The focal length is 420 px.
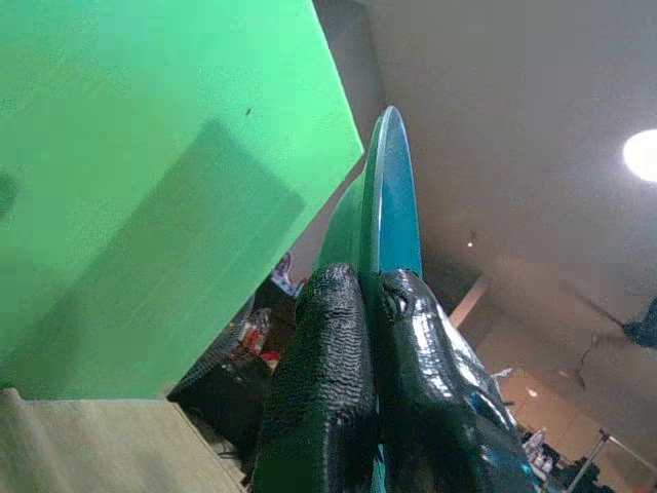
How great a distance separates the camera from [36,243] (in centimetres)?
32.1

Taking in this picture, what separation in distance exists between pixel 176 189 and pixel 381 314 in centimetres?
36.8

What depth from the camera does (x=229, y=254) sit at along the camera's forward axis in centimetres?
51.8

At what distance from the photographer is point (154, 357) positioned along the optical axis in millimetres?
513

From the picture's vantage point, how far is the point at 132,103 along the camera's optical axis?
1.054 feet

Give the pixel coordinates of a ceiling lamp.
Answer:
(641, 154)

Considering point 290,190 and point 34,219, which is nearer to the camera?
point 34,219

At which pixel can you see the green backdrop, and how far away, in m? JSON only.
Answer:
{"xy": [154, 154], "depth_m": 0.362}

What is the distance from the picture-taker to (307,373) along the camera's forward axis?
61 millimetres

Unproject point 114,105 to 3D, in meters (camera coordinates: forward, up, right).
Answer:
(0.311, 0.105, -0.163)

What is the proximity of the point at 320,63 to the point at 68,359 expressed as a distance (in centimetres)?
40.5

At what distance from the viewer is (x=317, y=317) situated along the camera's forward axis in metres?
0.070

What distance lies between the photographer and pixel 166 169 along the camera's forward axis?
0.381m

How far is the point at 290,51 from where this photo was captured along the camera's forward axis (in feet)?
1.384

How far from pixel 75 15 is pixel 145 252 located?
0.214 meters

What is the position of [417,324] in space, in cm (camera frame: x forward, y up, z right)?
(7.0, -1.3, 1.4)

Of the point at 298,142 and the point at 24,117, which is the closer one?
the point at 24,117

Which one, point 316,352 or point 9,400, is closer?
point 316,352
